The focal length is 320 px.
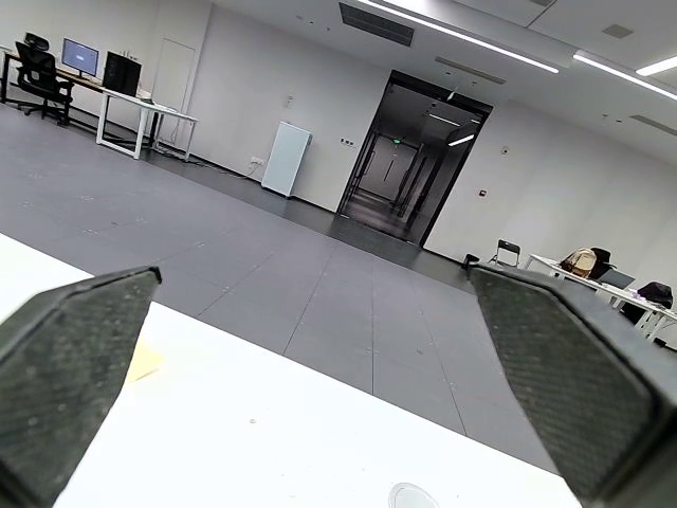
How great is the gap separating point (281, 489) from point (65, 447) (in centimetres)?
28.2

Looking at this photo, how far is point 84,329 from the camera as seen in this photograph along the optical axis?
0.07 meters

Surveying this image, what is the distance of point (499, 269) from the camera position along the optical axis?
84 millimetres

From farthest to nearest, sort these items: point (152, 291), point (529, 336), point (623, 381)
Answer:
1. point (152, 291)
2. point (529, 336)
3. point (623, 381)

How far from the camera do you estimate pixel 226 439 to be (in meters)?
0.31

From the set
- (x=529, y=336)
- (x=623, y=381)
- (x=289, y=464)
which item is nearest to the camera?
(x=623, y=381)

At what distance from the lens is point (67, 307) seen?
6.2 centimetres

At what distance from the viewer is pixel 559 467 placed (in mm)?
63

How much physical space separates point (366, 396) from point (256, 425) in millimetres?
163

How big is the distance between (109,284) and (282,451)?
306mm

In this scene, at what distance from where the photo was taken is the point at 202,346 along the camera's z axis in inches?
16.34

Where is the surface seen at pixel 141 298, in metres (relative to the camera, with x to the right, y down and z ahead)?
(-0.053, 0.009, 0.089)

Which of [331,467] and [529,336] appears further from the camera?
[331,467]

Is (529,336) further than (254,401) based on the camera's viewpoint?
No

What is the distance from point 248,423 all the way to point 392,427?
18.3cm

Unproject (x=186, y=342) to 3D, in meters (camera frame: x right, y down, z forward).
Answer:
(-0.188, 0.099, 0.412)

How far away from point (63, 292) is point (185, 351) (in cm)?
37.0

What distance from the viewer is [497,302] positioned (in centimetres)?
8.3

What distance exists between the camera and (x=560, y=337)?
6.2cm

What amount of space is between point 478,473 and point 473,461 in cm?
1.6

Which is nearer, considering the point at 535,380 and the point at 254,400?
the point at 535,380

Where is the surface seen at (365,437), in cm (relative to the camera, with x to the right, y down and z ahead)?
(3.8, 20.2, 37.5)

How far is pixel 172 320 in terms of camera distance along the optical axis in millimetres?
439
